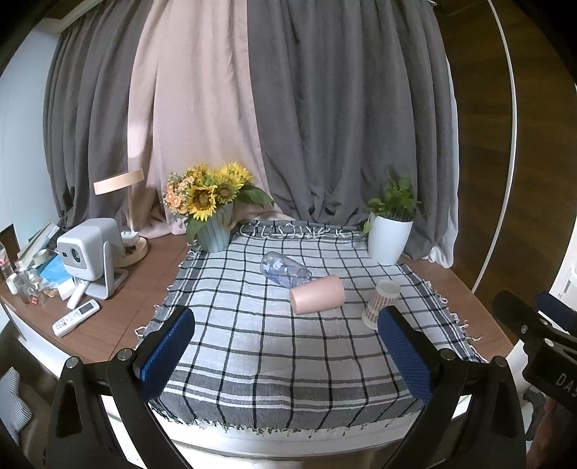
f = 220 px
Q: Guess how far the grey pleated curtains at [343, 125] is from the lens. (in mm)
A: Depth: 617 mm.
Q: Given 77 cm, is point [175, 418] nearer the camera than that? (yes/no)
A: yes
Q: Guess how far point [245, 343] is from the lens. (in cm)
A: 39 cm or so.
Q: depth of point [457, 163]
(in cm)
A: 56 cm from the camera.
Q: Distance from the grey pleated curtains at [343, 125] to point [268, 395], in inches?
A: Roughly 29 in in a straight line.
